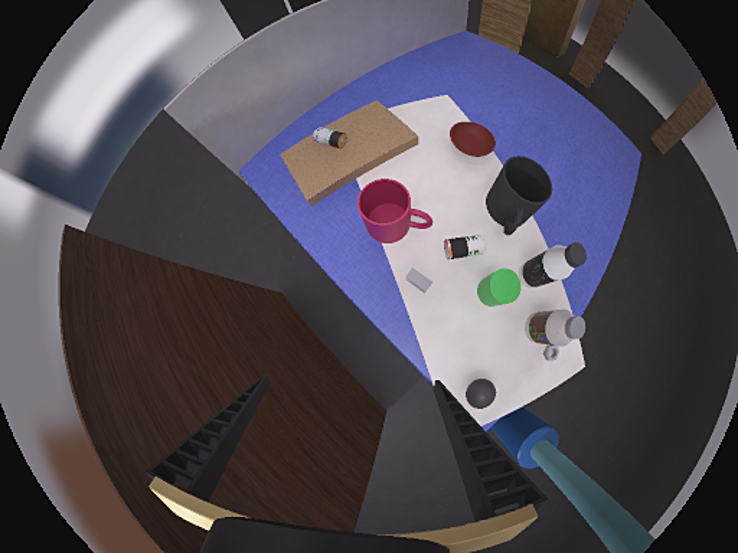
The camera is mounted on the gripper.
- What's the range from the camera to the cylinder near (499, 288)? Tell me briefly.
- Looking through the camera, the cylinder near (499, 288) is about 30.5 centimeters away.
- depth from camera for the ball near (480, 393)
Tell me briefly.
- In camera coordinates, the ball near (480, 393) has a depth of 29.7 centimeters.
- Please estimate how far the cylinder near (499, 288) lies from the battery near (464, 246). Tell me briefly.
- The Euclidean distance from the cylinder near (499, 288) to the battery near (464, 246) measures 8.7 centimeters.
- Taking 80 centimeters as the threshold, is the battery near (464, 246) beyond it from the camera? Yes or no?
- no
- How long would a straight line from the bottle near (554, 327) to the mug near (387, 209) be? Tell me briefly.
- As the crow flies, the bottle near (554, 327) to the mug near (387, 209) is 33.0 centimeters.
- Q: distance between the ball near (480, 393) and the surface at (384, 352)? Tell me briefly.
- As the crow flies, the ball near (480, 393) to the surface at (384, 352) is 80.1 centimeters.
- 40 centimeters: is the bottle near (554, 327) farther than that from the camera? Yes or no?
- no
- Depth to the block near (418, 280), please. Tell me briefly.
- From the lens, the block near (418, 280) is about 36.0 centimeters away.
